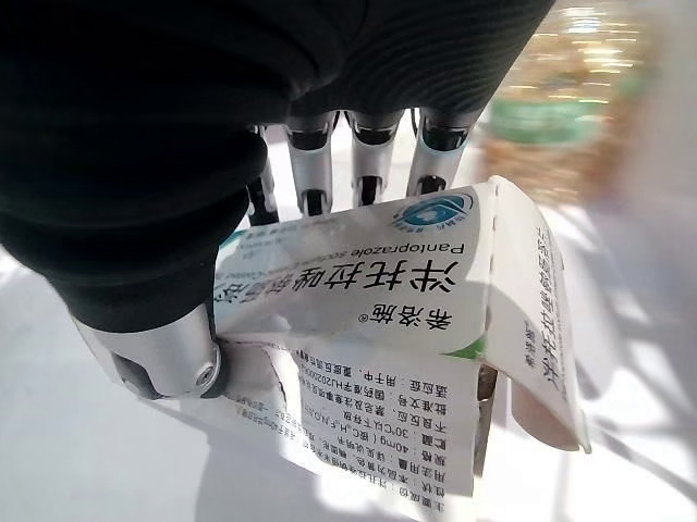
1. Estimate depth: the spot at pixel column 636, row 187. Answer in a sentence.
The spot at pixel column 636, row 187 sits 0.185 m from the camera.
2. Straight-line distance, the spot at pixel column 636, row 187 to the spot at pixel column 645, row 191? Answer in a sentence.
The Euclidean distance from the spot at pixel column 636, row 187 to the spot at pixel column 645, row 191 measures 0.006 m.
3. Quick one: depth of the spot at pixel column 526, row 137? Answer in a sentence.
In camera coordinates, the spot at pixel column 526, row 137 has a depth of 0.171 m.
